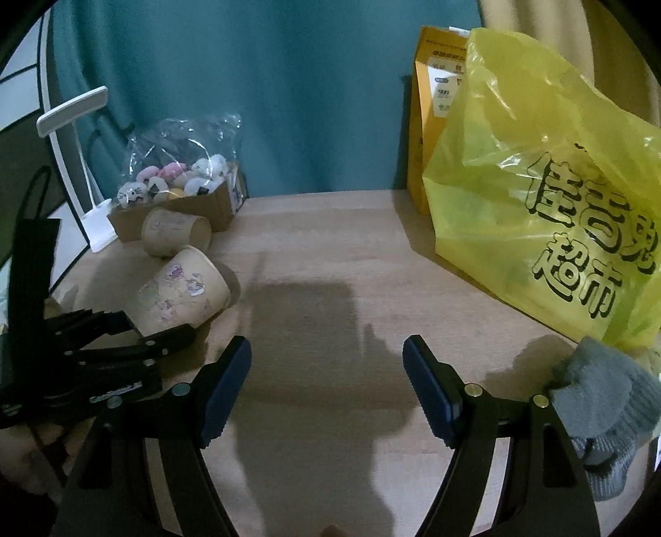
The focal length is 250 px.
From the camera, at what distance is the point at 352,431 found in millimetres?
142

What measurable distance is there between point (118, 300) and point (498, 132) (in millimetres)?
468

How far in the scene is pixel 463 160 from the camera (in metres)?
0.192

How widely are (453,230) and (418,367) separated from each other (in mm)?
165

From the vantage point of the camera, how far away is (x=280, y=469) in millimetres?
124

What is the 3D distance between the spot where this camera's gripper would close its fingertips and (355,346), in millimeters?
71

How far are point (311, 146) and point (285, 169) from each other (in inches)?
2.61

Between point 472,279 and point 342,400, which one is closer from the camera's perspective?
point 342,400

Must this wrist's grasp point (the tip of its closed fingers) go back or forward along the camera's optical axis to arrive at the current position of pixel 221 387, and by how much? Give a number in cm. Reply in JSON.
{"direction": "back", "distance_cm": 5.2}

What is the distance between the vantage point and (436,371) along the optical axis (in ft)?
0.272

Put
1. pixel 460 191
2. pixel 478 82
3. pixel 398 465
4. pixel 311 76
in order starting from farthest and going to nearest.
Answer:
pixel 311 76
pixel 460 191
pixel 478 82
pixel 398 465

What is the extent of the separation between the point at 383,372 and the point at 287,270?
0.494 feet

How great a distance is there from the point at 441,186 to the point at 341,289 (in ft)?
0.481

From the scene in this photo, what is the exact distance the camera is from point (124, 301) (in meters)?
0.253

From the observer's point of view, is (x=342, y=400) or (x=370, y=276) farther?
(x=370, y=276)

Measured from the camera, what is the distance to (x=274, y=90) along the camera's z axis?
0.318m

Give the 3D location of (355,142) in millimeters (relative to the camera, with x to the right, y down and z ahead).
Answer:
(42, -196, 354)

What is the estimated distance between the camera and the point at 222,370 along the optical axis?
8.4 centimetres

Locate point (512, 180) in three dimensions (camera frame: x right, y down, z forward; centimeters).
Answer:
(16.2, -7.9, 17.0)

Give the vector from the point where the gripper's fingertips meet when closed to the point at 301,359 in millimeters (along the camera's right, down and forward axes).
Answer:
(-21, 32, 60)

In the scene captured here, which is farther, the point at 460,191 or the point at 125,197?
the point at 125,197

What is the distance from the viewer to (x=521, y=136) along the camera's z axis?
0.149 meters

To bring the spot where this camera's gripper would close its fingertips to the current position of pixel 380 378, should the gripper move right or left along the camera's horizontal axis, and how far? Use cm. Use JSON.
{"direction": "right", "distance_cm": 3.7}

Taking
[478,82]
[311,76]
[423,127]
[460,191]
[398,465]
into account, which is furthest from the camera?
[311,76]

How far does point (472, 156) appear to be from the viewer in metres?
0.184

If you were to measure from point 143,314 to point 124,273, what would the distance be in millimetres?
220

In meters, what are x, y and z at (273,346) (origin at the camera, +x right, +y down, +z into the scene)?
(-0.044, 0.062, 0.200)
